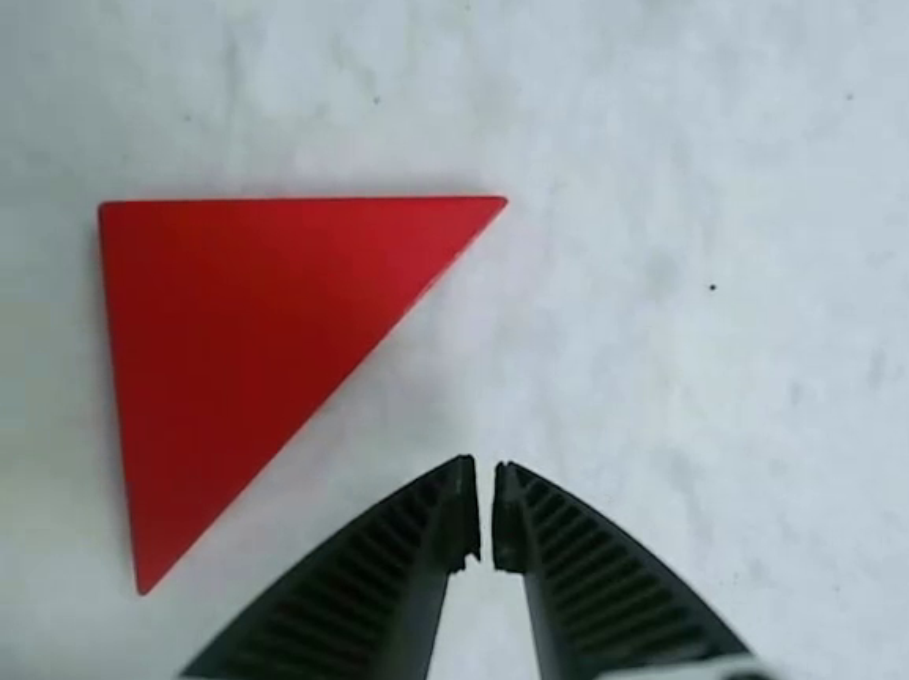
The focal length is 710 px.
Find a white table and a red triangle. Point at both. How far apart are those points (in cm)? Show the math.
White table: at (756, 236), depth ~ 14.5 cm
Red triangle: at (222, 337), depth ~ 12.6 cm
Gap in the image plane ~ 10.3 cm
Depth gap = 14.5 - 12.6 = 1.9 cm
Total distance = sqrt(gap in the image plane**2 + depth gap**2) = sqrt(10.3**2 + 1.9**2) = 10.5 cm
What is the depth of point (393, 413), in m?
0.14
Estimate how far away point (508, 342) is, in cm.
14.0
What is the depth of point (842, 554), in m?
0.16
